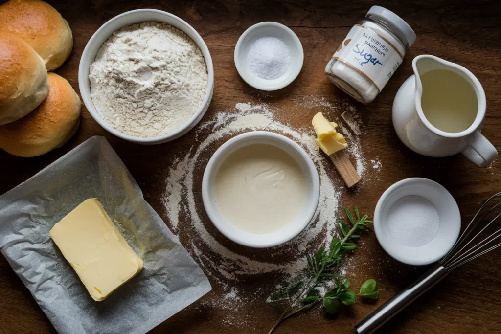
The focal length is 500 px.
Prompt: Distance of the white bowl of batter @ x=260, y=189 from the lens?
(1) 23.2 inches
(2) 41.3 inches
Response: 1

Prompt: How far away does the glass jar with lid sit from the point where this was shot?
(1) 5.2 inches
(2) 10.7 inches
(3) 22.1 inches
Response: 3

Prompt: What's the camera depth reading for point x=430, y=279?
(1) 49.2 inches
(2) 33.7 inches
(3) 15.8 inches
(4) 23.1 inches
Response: 4

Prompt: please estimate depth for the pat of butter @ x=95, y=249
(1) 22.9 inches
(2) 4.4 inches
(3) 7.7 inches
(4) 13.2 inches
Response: 1

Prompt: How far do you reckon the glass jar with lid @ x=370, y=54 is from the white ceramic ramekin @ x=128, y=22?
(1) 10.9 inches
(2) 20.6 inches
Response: 1

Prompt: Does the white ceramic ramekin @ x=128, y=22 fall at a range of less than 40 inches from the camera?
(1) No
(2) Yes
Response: 2

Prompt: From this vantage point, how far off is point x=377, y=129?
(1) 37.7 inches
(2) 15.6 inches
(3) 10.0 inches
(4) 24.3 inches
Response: 4

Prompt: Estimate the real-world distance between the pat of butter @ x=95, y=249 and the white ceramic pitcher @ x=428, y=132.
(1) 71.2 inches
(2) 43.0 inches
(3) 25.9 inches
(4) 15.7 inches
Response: 4

